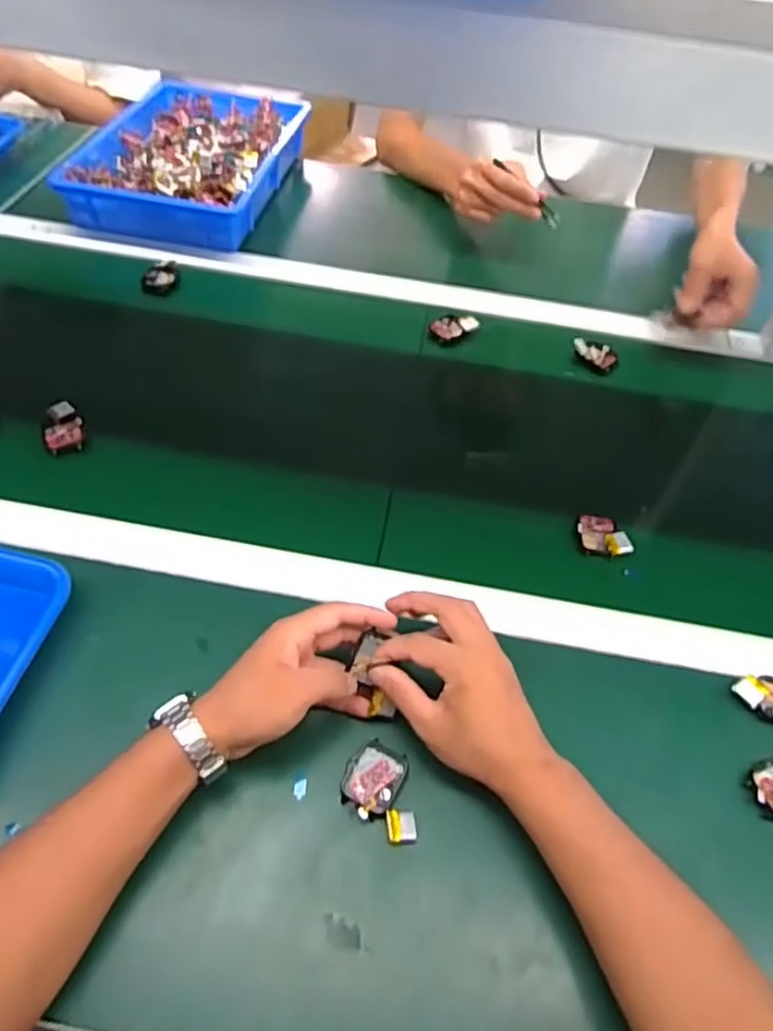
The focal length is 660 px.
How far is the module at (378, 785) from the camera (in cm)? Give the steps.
Edges: (396, 752), (359, 817)
Actual size ≈ 5.3 cm
Size in the image = √((396 − 359)² + (817 − 752)²) = 75 px
Depth = focal length × actual size ÷ size in the image = 660 × 5.3 ÷ 75 = 46.6 cm
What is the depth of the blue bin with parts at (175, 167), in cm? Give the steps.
Edges: (49, 183), (308, 106)
Actual size ≈ 37.0 cm
Size in the image = √((308 − 49)² + (183 − 106)²) = 270 px
Depth = focal length × actual size ÷ size in the image = 660 × 37.0 ÷ 270 = 90.4 cm
